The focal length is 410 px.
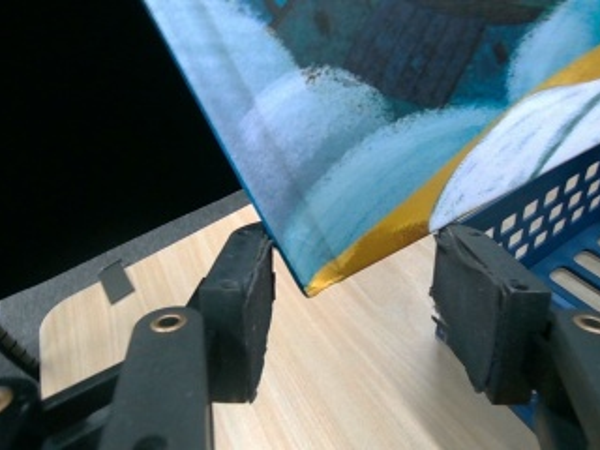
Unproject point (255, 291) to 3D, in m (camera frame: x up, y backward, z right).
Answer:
(-0.012, -0.076, -0.008)

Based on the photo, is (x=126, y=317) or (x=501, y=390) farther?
(x=126, y=317)

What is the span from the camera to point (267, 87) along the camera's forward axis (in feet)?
0.278

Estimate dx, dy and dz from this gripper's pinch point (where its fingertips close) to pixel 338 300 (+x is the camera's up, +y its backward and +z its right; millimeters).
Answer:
(-46, -178, 14)

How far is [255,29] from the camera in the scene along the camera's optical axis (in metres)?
0.082

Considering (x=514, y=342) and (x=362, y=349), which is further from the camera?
(x=362, y=349)

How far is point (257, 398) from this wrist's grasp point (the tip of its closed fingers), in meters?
0.174

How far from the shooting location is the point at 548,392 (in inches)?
2.63

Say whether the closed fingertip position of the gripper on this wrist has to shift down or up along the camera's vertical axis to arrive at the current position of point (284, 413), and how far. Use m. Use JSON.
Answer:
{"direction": "down", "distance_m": 0.103}

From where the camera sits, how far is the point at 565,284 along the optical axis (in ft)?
0.840

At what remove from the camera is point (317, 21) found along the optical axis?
0.085 meters

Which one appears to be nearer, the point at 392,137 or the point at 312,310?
the point at 392,137

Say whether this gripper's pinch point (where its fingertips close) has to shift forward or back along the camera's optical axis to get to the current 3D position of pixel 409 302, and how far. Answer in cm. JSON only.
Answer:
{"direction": "forward", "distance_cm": 16.3}

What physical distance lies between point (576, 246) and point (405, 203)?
0.242 meters

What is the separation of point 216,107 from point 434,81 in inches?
1.96

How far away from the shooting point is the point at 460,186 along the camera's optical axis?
0.326 feet

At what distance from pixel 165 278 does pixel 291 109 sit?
11.40 inches

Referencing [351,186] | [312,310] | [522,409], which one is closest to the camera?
[351,186]

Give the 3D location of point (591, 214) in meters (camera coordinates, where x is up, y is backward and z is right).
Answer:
(0.007, -0.273, 0.203)

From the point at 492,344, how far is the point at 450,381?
179 millimetres

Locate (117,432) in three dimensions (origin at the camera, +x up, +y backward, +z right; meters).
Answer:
(-0.024, -0.047, -0.021)

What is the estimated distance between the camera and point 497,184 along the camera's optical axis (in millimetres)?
109

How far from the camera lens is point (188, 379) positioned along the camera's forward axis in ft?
0.178

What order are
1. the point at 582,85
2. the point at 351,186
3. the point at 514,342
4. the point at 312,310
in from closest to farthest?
the point at 514,342 < the point at 351,186 < the point at 582,85 < the point at 312,310

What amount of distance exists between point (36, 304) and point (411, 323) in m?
1.391

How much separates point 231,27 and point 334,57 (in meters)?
0.022

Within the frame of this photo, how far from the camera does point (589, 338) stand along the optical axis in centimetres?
6.0
